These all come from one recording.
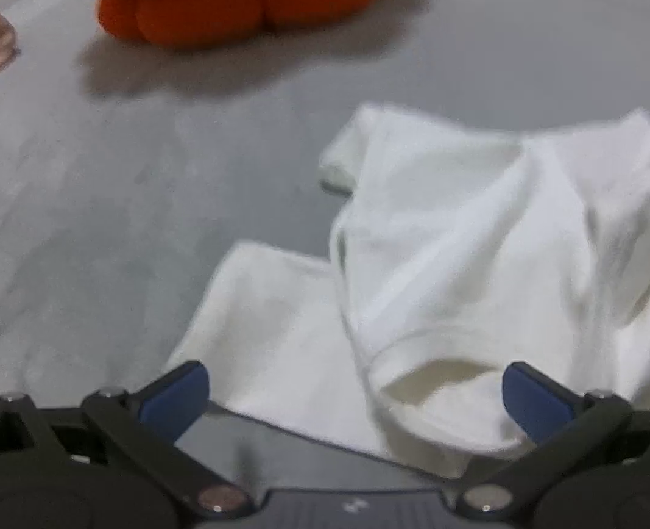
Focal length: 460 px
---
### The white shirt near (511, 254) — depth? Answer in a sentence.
The depth of the white shirt near (511, 254) is 18.2 centimeters.

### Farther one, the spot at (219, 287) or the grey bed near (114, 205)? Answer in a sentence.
Checking the spot at (219, 287) against the grey bed near (114, 205), the farther from the camera turns out to be the grey bed near (114, 205).

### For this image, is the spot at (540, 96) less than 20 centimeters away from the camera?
no

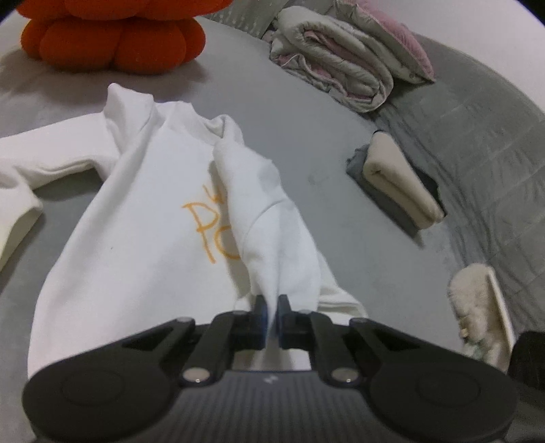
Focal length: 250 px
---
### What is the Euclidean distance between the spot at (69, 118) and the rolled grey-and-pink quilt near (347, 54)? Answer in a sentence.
In the real scene, the spot at (69, 118) and the rolled grey-and-pink quilt near (347, 54) are separated by 92.8 centimeters, point to point.

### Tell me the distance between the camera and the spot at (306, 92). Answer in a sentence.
The camera sees the spot at (306, 92) at a depth of 69.4 centimeters.

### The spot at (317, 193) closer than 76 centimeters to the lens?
yes

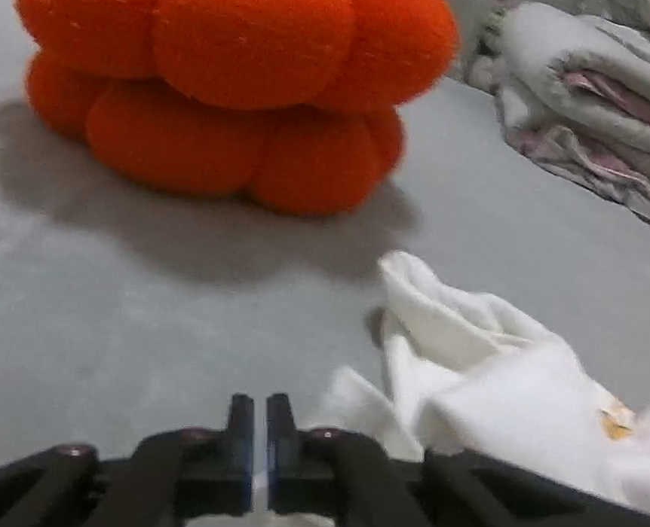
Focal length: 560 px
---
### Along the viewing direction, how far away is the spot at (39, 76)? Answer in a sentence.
The picture puts the spot at (39, 76) at a depth of 42.3 centimeters.

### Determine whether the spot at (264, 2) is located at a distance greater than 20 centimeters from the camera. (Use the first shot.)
yes

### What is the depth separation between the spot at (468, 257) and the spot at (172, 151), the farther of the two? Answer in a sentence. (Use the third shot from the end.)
The spot at (172, 151) sits deeper in the scene than the spot at (468, 257), by 13.3 centimeters.

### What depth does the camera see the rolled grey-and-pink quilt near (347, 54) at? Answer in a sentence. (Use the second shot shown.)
The estimated depth of the rolled grey-and-pink quilt near (347, 54) from the camera is 72.7 centimeters.

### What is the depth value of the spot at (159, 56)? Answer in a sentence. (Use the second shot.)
In camera coordinates, the spot at (159, 56) has a depth of 28.2 centimeters.

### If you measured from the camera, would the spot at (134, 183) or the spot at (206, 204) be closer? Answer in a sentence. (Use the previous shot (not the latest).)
In the depth comparison of the spot at (134, 183) and the spot at (206, 204), the closer one is the spot at (134, 183).

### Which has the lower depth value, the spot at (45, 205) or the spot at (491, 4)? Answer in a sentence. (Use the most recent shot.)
Comparing the spot at (45, 205) with the spot at (491, 4), the nearer to the camera is the spot at (45, 205).

